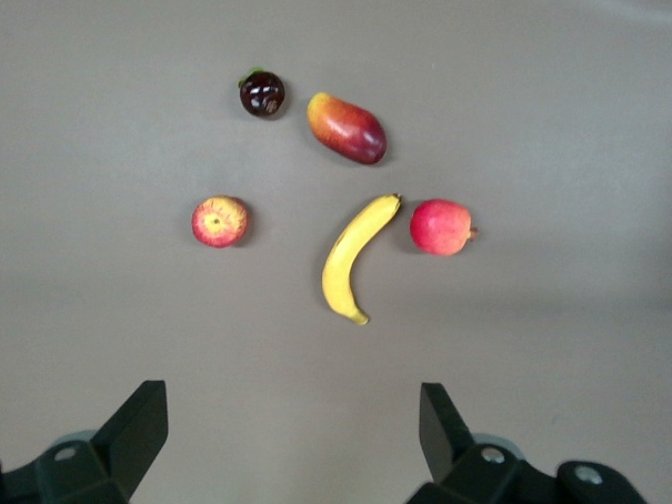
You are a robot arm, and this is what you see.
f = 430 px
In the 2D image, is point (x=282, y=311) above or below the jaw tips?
Above.
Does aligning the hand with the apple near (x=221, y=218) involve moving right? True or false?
False.
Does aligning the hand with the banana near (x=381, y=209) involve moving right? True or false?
True.
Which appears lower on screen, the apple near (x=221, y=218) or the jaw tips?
The jaw tips.
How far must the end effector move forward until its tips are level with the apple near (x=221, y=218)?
Roughly 41.5 centimeters.
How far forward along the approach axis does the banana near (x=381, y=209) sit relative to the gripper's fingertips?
Roughly 42.4 centimeters.
